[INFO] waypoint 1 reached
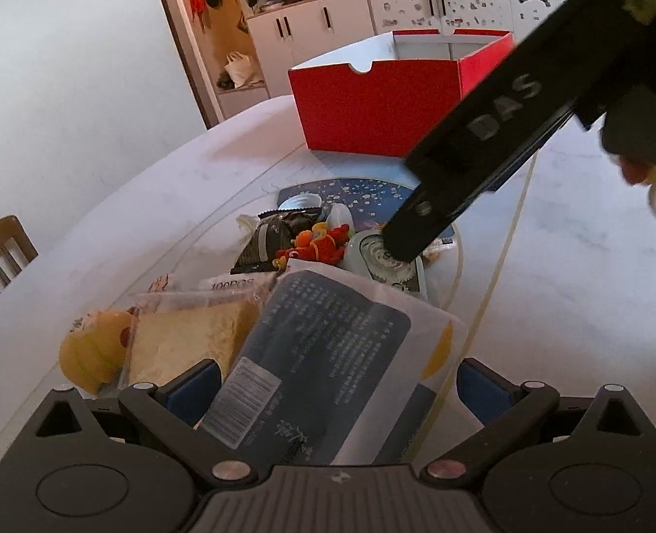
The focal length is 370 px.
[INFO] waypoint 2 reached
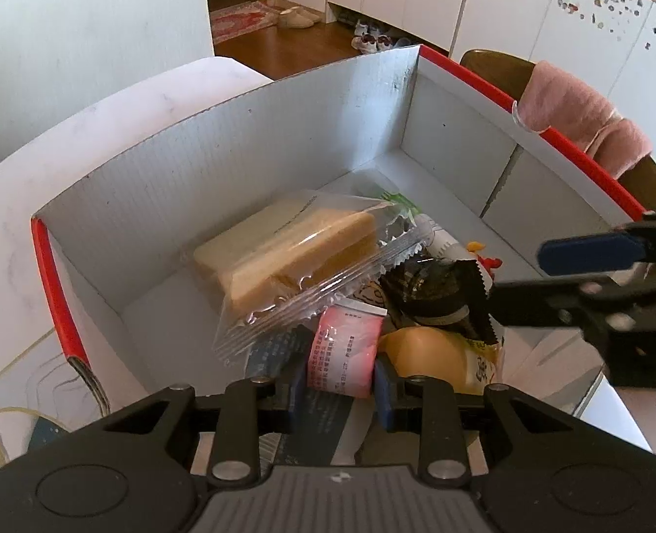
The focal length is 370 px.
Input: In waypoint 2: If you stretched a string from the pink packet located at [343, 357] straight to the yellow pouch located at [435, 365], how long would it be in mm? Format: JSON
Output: {"answer_mm": 40}
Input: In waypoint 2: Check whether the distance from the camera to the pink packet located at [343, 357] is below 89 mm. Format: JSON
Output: {"answer": false}
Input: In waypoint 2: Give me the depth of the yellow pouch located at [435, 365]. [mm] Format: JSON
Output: {"answer_mm": 149}
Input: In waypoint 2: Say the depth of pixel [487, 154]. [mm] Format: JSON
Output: {"answer_mm": 233}
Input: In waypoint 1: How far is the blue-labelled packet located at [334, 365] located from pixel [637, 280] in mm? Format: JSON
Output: {"answer_mm": 215}
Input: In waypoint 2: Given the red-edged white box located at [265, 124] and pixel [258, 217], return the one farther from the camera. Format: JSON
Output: {"answer": "pixel [258, 217]"}
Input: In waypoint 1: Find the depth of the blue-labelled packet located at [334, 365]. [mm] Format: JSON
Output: {"answer_mm": 136}
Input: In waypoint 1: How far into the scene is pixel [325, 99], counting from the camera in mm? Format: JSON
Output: {"answer_mm": 376}
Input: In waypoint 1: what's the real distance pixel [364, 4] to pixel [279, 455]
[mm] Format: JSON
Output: {"answer_mm": 2271}
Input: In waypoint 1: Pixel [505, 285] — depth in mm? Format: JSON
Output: {"answer_mm": 213}
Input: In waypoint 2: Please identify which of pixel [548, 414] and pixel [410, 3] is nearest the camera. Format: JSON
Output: {"answer": "pixel [548, 414]"}
